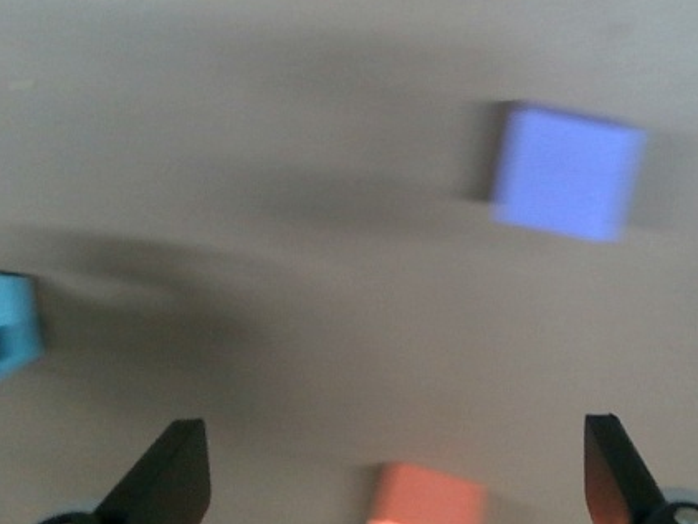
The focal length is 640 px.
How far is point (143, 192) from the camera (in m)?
0.43
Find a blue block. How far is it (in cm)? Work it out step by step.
Pixel: (569, 167)
Endpoints: (554, 231), (579, 116)
Apparent size = √((579 - 554)² + (231 - 116)²) = 118 px
Actual size ≈ 6.1 cm
Depth = focal length · actual size / apparent size = 640 · 6.1 / 118 = 33.1 cm
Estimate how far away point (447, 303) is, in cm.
42.1
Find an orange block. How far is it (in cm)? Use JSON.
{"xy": [425, 523], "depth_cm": 40.8}
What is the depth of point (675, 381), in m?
0.41
